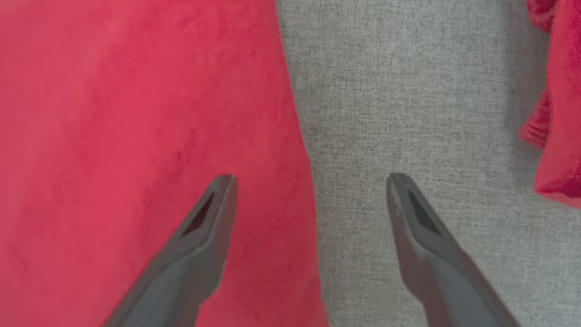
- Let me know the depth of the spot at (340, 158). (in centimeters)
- About 14.6 centimeters.
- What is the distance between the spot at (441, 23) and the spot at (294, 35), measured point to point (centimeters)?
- About 5.8 centimeters apart.
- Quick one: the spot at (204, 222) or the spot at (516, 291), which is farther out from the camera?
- Farther: the spot at (516, 291)
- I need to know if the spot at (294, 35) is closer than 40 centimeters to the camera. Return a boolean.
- true
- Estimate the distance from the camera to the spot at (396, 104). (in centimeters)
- Close to 14.4 centimeters.
